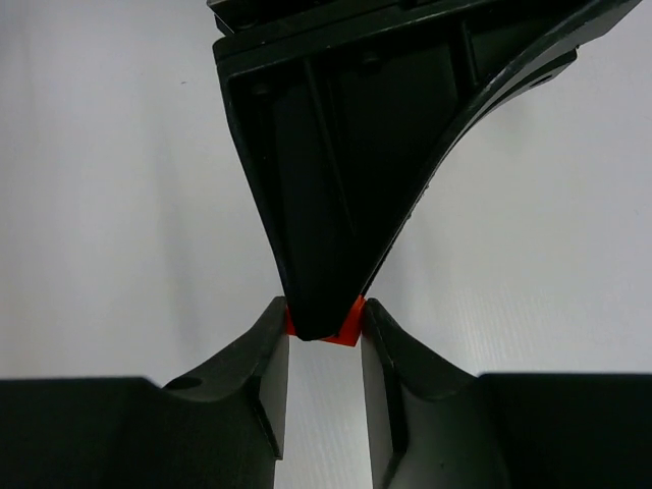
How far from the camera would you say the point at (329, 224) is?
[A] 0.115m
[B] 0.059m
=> A
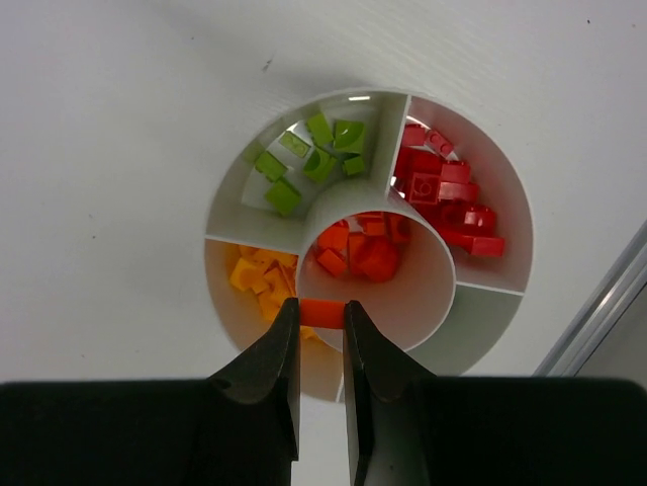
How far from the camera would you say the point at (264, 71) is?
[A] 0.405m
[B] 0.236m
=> B
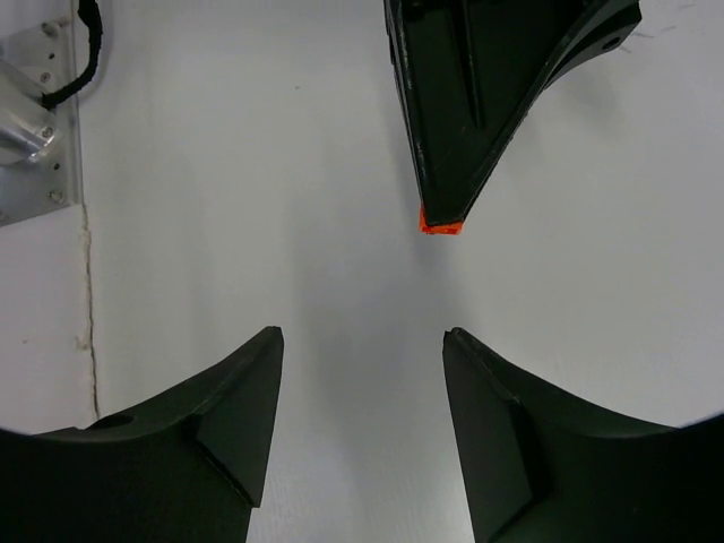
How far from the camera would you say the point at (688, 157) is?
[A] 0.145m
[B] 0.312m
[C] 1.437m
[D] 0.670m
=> B
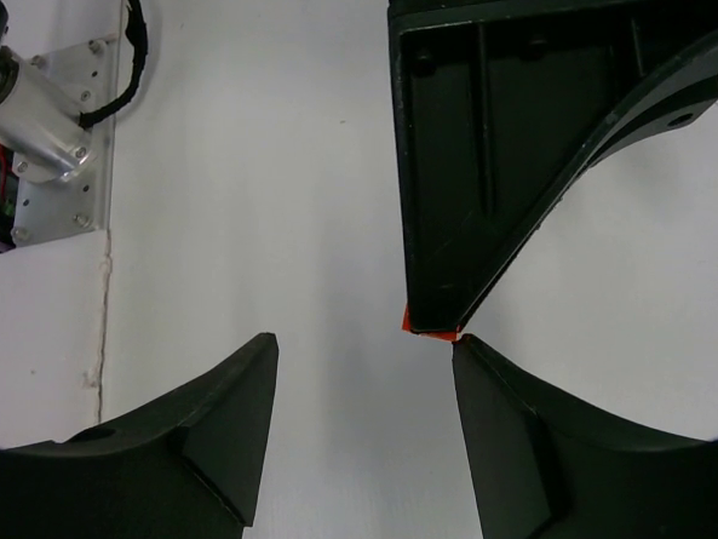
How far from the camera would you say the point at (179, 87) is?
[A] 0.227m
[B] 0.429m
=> B
